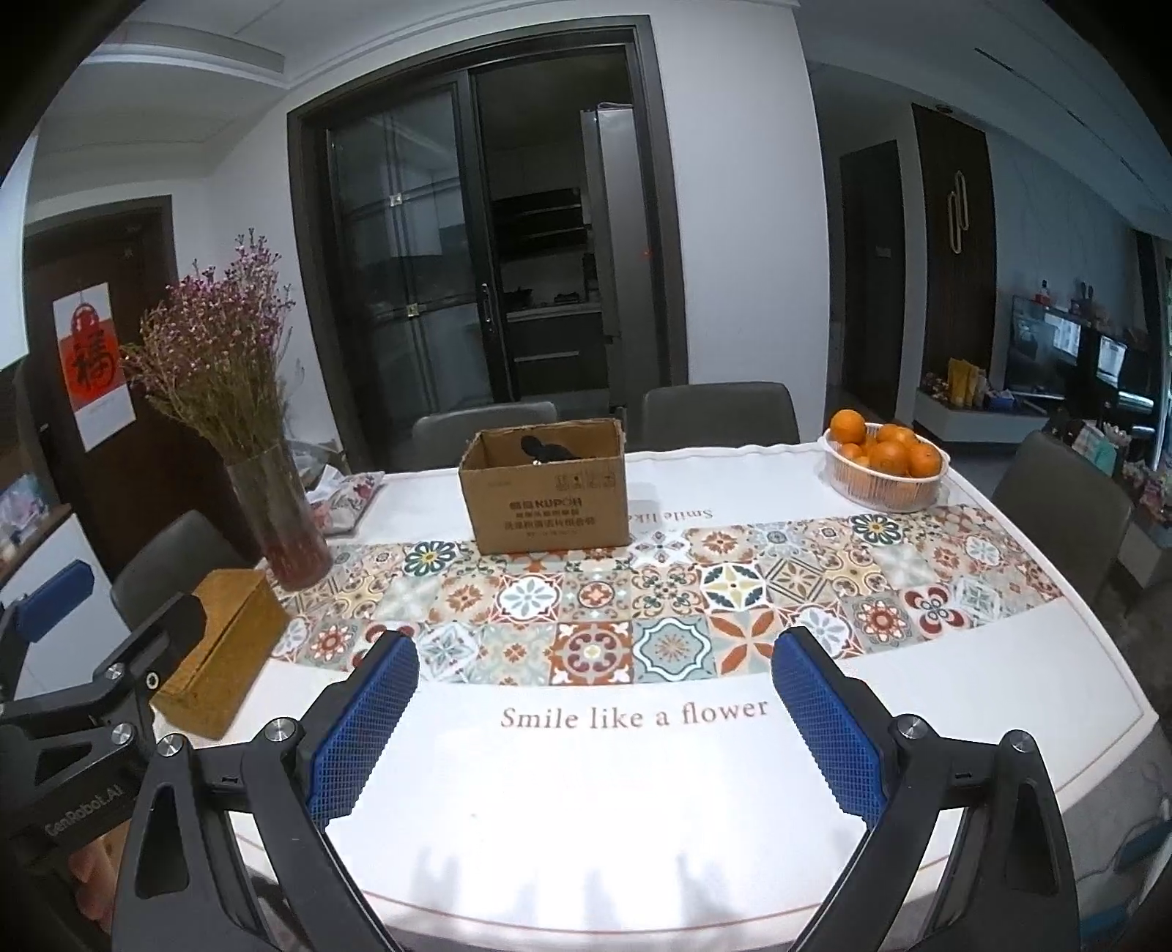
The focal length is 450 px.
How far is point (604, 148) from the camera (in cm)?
141.8
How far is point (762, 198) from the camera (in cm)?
128.7
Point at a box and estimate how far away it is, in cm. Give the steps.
Position in the image: (522, 507)
Edges: (463, 493), (625, 481)
Span in the image = sqrt((625 - 463)**2 + (493 - 481)**2) = 162 px
Physical span ~ 22.9 cm
Depth = focal length * physical span / span in the image = 450 * 22.9 / 162 = 63.6 cm
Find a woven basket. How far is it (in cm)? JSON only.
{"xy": [897, 493], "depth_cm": 63.3}
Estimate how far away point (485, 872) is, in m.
0.282
